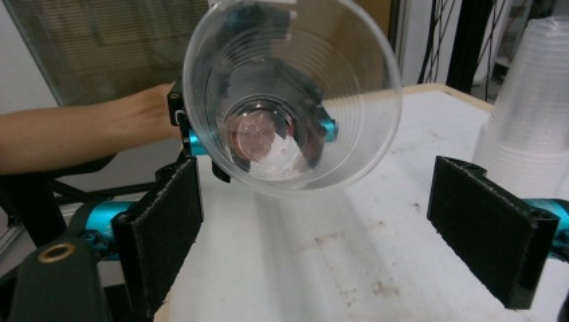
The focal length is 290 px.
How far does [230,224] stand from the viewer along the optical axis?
1.052ft

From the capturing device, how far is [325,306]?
23.0 cm

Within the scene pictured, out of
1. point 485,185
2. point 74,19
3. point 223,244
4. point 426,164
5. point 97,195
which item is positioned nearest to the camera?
point 485,185

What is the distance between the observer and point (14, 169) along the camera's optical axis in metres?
0.39

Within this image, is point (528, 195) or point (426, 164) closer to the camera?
point (528, 195)

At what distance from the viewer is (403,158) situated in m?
0.40

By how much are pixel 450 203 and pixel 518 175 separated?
0.21 metres

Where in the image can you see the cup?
(291, 94)

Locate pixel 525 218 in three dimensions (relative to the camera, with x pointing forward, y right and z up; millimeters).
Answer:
(65, 54, -13)

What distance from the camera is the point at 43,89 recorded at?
1881 mm

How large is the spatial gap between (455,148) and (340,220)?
0.22 m

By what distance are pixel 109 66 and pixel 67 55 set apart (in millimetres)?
231

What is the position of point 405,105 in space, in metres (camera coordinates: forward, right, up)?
(0.551, 0.231, 0.105)

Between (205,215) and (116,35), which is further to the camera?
(116,35)

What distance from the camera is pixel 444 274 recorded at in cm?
24.3

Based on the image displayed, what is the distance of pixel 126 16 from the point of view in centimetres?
176.0

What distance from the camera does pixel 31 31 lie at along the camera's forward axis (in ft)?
5.58

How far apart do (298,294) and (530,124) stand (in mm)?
230
